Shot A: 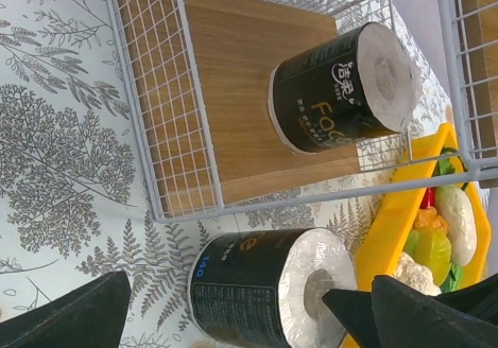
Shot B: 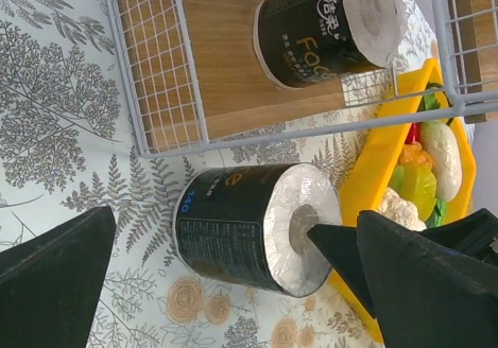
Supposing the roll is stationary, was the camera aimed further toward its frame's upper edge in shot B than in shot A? no
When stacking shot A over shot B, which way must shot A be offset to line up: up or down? up
